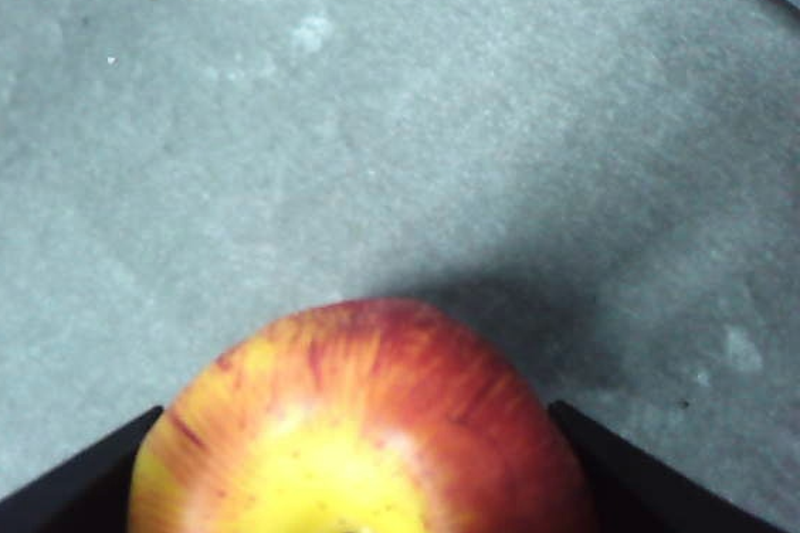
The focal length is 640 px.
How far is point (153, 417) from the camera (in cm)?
11.6
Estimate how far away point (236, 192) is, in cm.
15.2
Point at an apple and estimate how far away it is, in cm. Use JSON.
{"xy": [360, 461], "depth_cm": 7.9}
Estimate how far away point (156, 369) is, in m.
0.148
